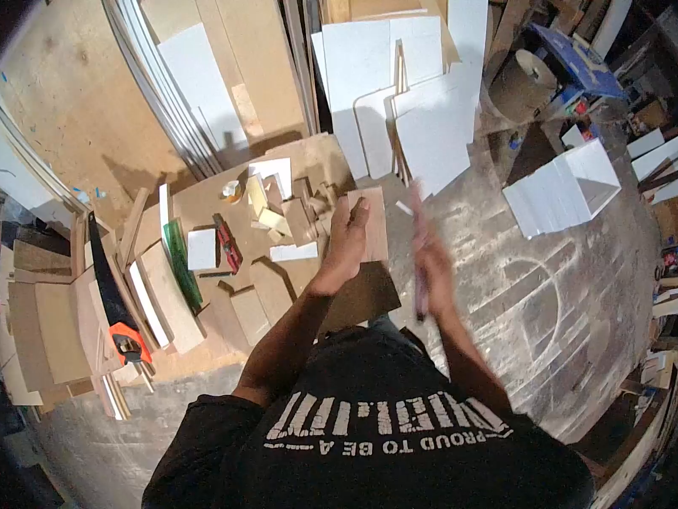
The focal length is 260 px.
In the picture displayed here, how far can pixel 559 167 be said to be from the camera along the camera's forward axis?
0.95m

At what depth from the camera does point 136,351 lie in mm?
576

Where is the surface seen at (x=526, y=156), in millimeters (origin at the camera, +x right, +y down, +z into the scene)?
(1517, -792, 1602)

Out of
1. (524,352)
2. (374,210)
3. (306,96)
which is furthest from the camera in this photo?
(524,352)

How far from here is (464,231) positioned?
4.889ft

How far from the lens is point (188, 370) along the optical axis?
0.60 metres

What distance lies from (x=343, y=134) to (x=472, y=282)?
44.71 inches

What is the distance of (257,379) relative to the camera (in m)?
0.35

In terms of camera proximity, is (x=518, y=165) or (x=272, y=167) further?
(x=518, y=165)

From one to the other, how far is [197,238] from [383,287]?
52.5 centimetres

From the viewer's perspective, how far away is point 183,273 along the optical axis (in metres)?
0.64

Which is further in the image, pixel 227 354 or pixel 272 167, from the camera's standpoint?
pixel 272 167

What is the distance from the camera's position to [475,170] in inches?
61.02

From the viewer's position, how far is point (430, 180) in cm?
143.8

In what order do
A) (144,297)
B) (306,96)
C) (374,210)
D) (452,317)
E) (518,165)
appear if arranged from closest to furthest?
1. (452,317)
2. (374,210)
3. (144,297)
4. (306,96)
5. (518,165)

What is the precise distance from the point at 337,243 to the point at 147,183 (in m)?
1.26

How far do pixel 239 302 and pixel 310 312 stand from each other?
335 millimetres

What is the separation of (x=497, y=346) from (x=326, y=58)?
6.256 ft

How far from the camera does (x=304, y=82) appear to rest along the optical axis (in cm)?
108.8

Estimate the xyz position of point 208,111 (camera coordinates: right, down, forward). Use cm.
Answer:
(-64.2, -67.6, 100.3)

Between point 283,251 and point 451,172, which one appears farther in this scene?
point 451,172

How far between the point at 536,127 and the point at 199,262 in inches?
96.57

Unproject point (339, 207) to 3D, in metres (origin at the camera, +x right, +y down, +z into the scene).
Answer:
(0.000, -0.077, 0.428)
